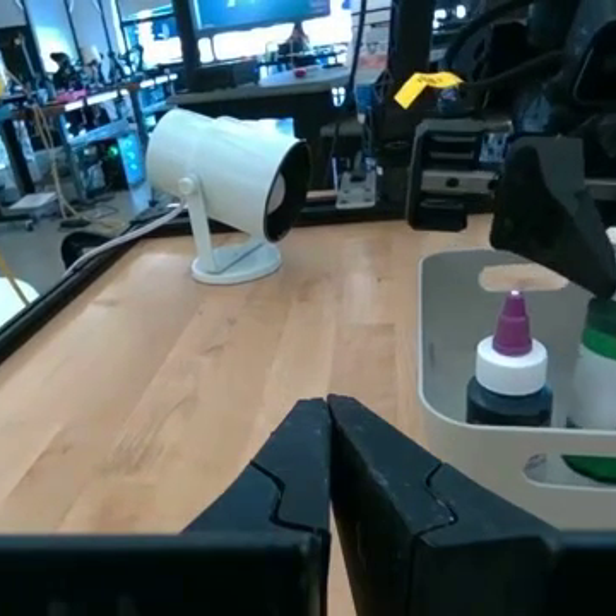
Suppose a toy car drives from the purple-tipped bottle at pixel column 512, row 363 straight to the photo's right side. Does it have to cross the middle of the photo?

no

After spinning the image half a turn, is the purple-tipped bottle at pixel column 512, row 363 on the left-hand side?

yes

